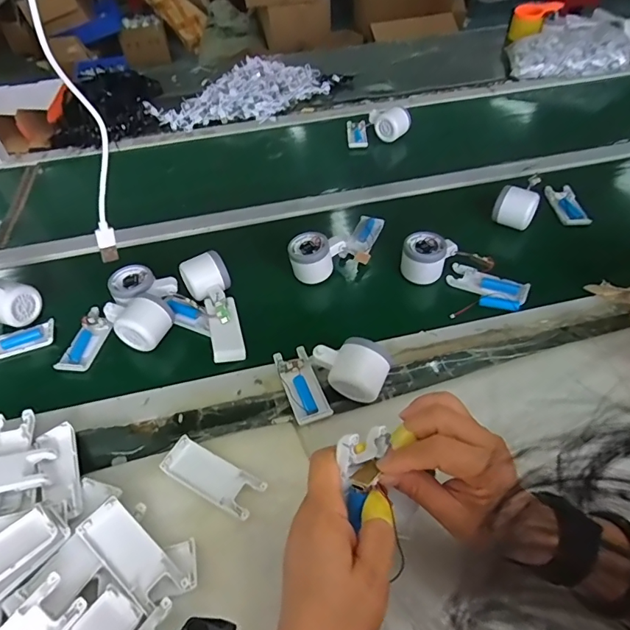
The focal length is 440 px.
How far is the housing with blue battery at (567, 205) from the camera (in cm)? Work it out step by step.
Opposite edges: (544, 187), (591, 223)
True size ≈ 9.7 cm
Apparent size = √((591 - 544)² + (223 - 187)²) = 59 px
Depth = focal length · true size / apparent size = 440 · 9.7 / 59 = 72.3 cm
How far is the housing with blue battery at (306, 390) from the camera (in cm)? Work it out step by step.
Opposite edges: (297, 347), (324, 418)
True size ≈ 8.8 cm
Apparent size = √((324 - 297)² + (418 - 347)²) = 76 px
Depth = focal length · true size / apparent size = 440 · 8.8 / 76 = 50.9 cm
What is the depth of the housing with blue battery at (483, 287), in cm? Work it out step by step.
Opposite edges: (445, 277), (526, 301)
True size ≈ 11.5 cm
Apparent size = √((526 - 445)² + (301 - 277)²) = 84 px
Depth = focal length · true size / apparent size = 440 · 11.5 / 84 = 60.2 cm
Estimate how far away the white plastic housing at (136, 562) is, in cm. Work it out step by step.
Opposite edges: (104, 502), (183, 593)
True size ≈ 10.4 cm
Apparent size = √((183 - 104)² + (593 - 502)²) = 121 px
Depth = focal length · true size / apparent size = 440 · 10.4 / 121 = 37.8 cm
